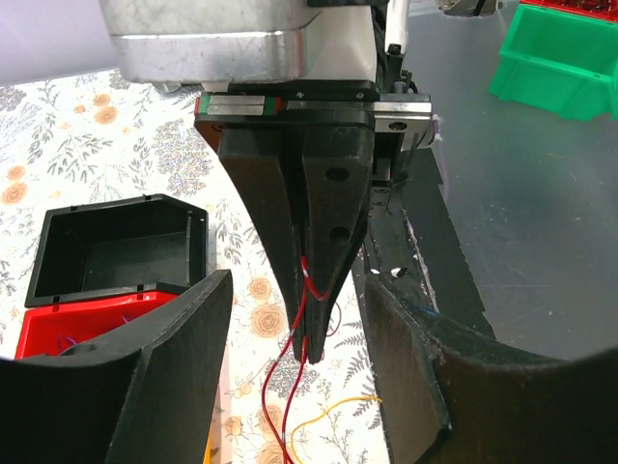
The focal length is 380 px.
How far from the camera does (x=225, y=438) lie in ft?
1.285

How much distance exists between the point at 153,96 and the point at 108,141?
0.109m

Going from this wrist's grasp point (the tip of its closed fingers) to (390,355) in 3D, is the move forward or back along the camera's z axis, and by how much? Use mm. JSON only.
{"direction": "back", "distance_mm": 45}

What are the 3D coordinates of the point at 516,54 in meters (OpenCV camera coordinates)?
(0.292, -0.246, 0.509)

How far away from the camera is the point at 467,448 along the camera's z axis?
0.209 feet

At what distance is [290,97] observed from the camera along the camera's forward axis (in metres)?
0.126

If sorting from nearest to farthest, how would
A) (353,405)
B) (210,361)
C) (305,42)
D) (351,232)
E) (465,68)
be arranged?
(305,42), (210,361), (351,232), (353,405), (465,68)

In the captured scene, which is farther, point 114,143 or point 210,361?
point 114,143

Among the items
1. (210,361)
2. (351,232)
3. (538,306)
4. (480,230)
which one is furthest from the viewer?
(480,230)

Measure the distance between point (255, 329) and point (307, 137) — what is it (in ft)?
1.167

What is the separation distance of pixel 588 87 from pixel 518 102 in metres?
0.089

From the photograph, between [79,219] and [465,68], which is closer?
[79,219]

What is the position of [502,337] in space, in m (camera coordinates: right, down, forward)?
(0.225, 0.114, 0.420)

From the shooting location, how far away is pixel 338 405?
1.310 feet

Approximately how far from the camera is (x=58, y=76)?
0.677m

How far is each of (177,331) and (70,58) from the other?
0.798 m

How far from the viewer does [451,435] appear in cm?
6.7

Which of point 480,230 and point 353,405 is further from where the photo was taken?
point 480,230

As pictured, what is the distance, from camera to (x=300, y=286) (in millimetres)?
168

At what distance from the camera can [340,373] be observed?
414 mm

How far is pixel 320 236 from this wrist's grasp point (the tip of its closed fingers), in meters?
0.020

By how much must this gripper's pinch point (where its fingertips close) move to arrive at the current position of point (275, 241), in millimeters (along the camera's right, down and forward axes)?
(-9, -16, 8)

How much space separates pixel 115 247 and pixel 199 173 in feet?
0.505

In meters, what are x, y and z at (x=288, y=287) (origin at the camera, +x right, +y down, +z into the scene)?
(-0.006, 0.023, 0.169)

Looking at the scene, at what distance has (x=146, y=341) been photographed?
0.257ft

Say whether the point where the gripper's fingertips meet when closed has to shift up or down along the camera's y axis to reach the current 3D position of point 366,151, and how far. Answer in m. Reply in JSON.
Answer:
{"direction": "up", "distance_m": 0.044}

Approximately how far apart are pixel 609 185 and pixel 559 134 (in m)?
0.097
